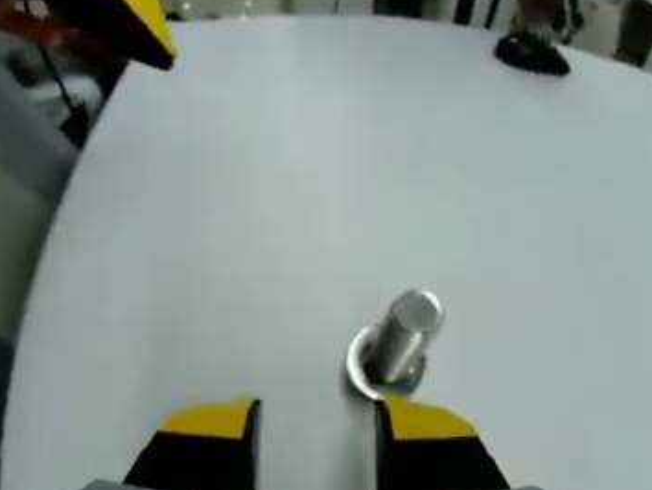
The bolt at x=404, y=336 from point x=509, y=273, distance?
12.7 cm
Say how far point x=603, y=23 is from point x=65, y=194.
207.6 cm
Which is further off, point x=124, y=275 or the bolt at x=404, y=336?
point x=124, y=275
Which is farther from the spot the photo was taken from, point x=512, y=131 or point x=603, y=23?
point x=603, y=23
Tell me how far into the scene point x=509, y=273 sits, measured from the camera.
21.6 cm
